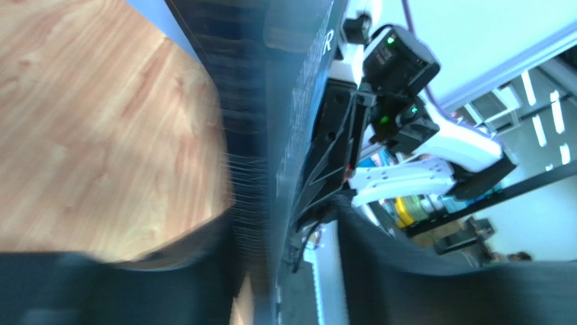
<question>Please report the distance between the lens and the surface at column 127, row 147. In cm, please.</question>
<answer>38.3cm.</answer>
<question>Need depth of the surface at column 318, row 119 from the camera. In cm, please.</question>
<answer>It's 25.7cm away.</answer>
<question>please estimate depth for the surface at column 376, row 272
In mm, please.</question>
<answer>Somewhere near 76mm.</answer>
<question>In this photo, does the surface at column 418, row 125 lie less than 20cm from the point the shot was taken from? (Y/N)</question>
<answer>N</answer>
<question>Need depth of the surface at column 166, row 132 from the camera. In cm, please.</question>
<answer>The surface at column 166, row 132 sits about 44.9cm away.</answer>
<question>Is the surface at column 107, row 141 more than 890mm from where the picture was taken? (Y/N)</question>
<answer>N</answer>
